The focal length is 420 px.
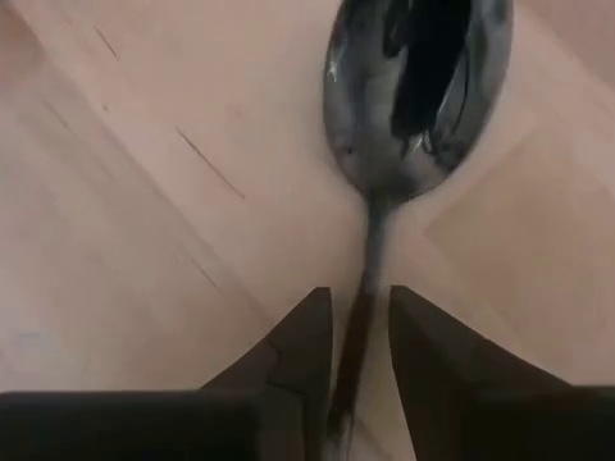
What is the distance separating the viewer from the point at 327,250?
0.370 ft

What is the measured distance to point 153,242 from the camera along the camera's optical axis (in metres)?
0.114

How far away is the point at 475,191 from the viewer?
11.4 centimetres

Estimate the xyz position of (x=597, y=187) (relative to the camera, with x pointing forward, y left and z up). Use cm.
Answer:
(11.3, -8.2, 1.2)

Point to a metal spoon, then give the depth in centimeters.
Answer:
(415, 88), 9.8 centimeters

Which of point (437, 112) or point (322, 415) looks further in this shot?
point (437, 112)

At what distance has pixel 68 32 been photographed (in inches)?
4.74

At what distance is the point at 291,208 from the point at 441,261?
0.044m

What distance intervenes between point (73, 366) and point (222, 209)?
0.057 m

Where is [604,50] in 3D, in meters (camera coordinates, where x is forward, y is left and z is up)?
(0.117, -0.087, 0.053)

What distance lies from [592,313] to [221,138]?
0.372 feet

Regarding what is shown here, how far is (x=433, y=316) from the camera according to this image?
0.274ft

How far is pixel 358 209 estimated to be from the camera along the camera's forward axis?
11.4 centimetres

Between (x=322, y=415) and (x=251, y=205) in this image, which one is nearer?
(x=322, y=415)

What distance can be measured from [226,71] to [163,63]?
0.018 meters

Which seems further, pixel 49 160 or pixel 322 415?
pixel 49 160

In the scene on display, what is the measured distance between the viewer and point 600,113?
0.115 meters

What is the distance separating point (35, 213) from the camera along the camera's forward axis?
0.116 meters
